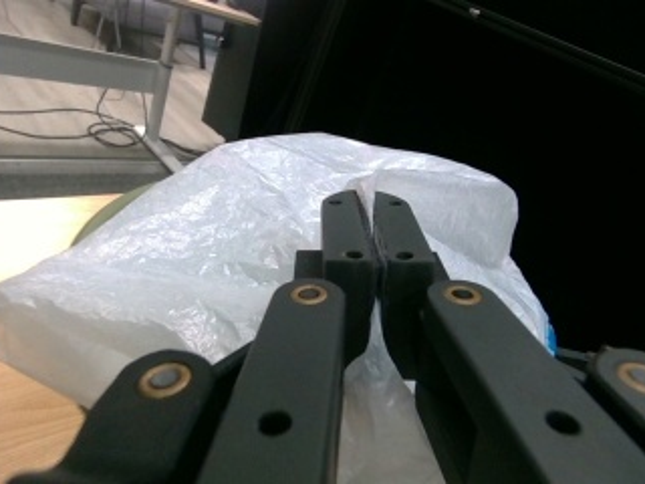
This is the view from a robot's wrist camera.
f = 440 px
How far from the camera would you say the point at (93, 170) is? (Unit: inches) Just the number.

68

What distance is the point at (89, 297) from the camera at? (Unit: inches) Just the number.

5

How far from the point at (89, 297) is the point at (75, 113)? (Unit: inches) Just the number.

91

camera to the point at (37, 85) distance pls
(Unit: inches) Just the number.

85

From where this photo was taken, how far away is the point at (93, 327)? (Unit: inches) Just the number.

4

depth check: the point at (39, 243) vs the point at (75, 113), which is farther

point at (75, 113)

